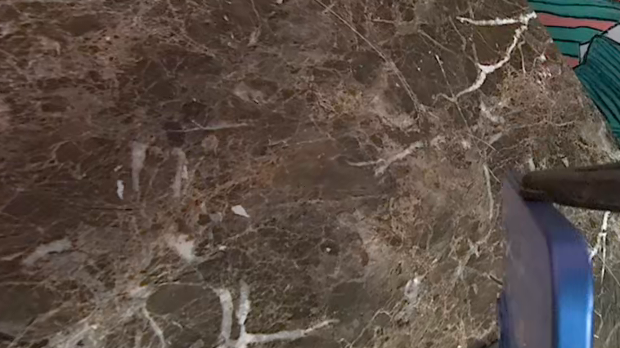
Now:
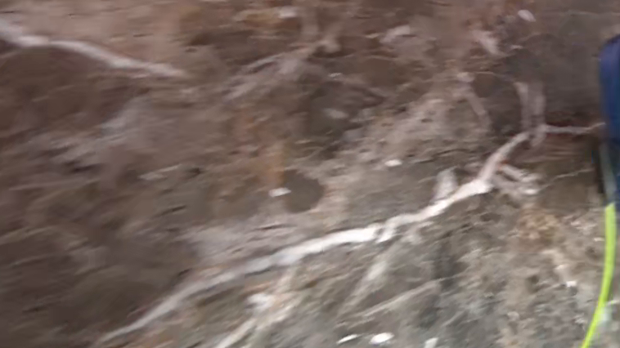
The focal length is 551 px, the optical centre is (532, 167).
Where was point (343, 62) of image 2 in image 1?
out of view
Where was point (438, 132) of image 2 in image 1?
out of view
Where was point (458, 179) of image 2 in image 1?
out of view
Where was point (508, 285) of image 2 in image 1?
out of view
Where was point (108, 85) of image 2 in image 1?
out of view
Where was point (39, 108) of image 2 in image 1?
out of view
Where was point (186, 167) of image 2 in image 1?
out of view
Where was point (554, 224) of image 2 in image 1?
out of view
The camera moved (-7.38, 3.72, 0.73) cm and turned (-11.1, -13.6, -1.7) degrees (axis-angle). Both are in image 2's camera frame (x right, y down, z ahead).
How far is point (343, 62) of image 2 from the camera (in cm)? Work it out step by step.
In image 1: out of view, so can't triangulate
Depth ≈ 23.4 cm
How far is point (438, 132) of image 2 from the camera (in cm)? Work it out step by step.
In image 1: out of view, so can't triangulate
Depth ≈ 24.8 cm
